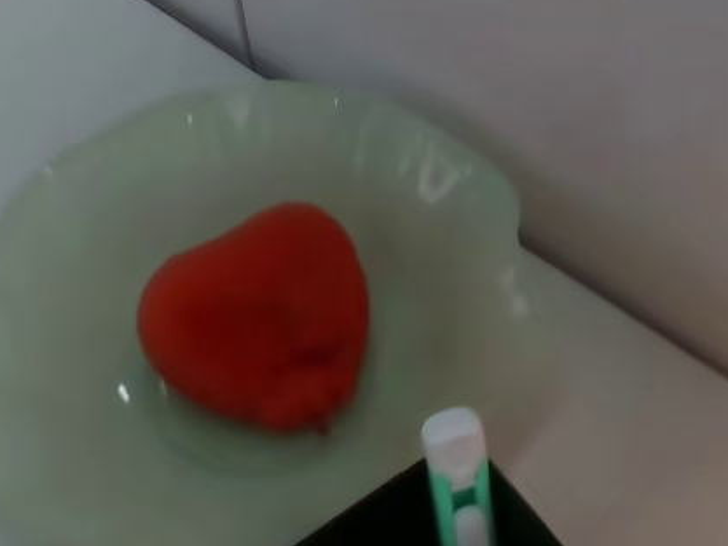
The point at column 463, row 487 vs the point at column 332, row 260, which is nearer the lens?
point at column 463, row 487
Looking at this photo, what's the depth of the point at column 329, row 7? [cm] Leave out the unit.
45.1
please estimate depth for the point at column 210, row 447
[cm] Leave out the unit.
40.2
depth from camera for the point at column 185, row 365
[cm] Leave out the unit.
38.4
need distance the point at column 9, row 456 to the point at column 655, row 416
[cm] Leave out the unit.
23.6
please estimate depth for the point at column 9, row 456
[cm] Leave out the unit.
37.4
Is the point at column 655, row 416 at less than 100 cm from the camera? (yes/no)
yes
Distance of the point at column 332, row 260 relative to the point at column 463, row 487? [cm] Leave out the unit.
13.1
